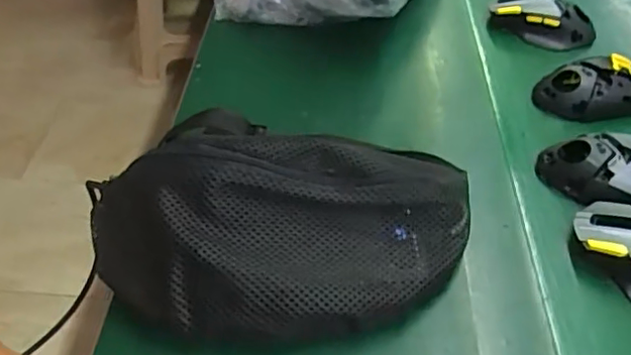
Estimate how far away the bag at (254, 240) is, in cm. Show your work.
Endpoints: (90, 226), (469, 226)
Real size ~ 26.2 cm
Size in the image = 469 - 90 = 379 px
Focal length ~ 590 px
Distance = focal length * real size / size in the image = 590 * 26.2 / 379 = 40.8 cm
